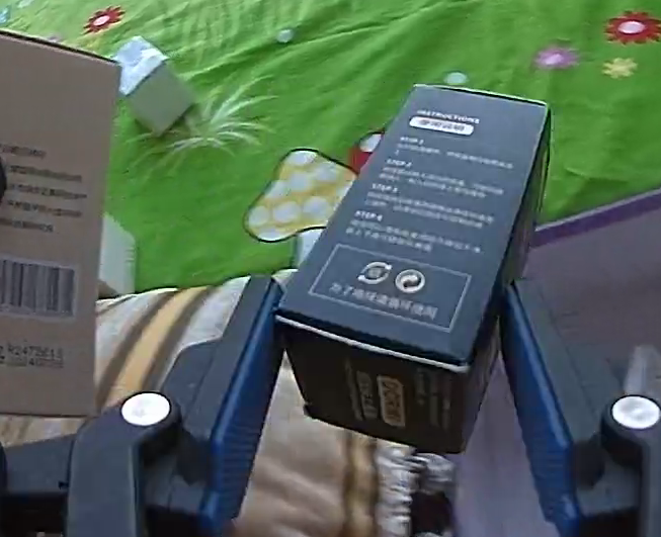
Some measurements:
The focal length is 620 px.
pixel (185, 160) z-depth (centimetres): 36
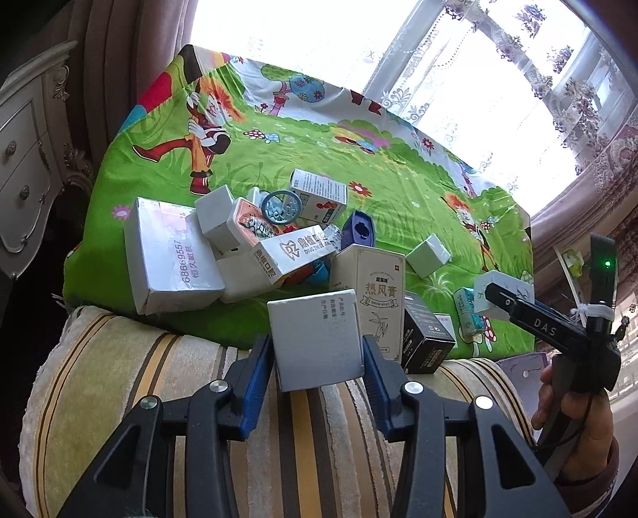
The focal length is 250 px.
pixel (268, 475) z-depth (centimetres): 9
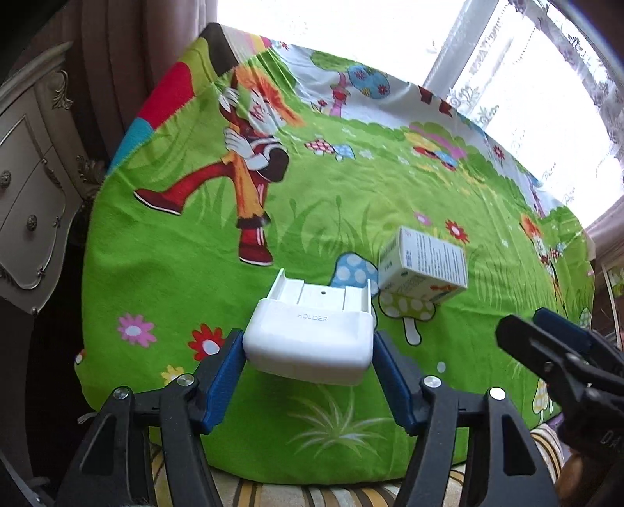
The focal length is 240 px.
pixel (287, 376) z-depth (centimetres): 11
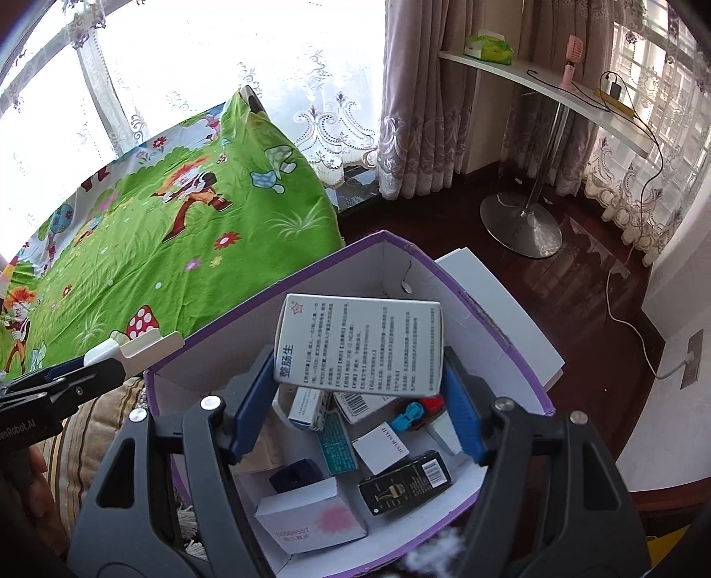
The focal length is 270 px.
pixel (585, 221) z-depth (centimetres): 110
